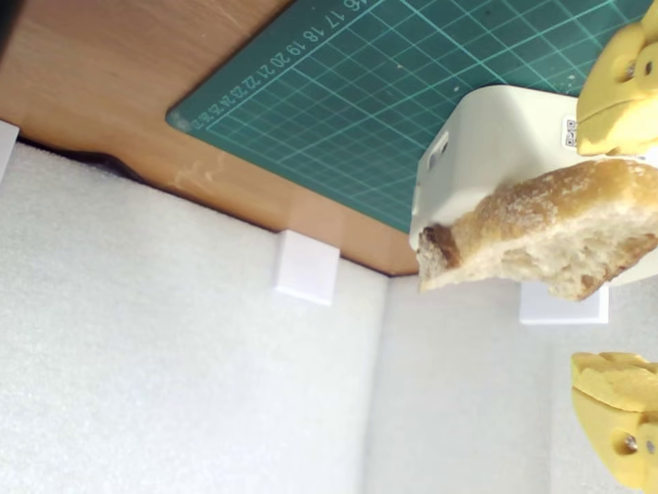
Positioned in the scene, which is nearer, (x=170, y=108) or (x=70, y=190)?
(x=170, y=108)

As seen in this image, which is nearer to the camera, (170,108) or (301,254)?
(170,108)

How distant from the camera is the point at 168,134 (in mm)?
384

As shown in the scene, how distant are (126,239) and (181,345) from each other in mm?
110

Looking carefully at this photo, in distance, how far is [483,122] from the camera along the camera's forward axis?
0.26m

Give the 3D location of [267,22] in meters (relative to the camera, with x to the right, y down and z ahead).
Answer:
(-0.030, -0.108, 0.252)

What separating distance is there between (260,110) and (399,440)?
402mm

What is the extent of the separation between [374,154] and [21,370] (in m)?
0.32

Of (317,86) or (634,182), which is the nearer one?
(634,182)

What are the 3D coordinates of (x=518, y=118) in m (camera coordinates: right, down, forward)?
(0.091, -0.062, 0.257)

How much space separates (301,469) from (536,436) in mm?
233

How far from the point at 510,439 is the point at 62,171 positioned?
0.46m

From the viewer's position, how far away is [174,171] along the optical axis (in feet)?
1.48

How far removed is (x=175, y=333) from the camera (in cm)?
47.2

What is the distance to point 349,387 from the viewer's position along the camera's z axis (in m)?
0.59

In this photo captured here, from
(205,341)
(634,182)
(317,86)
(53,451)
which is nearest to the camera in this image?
(634,182)

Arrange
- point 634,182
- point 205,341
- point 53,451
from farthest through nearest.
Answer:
point 205,341, point 53,451, point 634,182

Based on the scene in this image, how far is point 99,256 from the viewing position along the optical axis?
1.444 feet

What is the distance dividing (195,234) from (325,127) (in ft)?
0.72

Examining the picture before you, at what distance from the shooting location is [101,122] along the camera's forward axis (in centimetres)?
38.1

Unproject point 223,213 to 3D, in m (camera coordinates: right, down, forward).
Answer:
(-0.110, -0.035, 0.533)

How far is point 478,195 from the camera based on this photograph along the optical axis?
0.25 metres

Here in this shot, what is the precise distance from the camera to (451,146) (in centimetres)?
28.2
